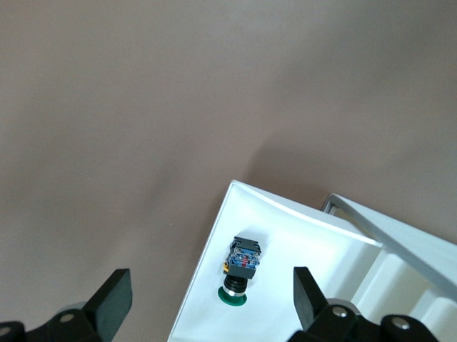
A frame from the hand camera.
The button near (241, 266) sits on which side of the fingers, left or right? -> Right
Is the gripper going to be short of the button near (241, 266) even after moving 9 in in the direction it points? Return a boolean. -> False
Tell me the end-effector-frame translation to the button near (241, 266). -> 1.0 in to the right, 2.9 in down, 6.3 in forward
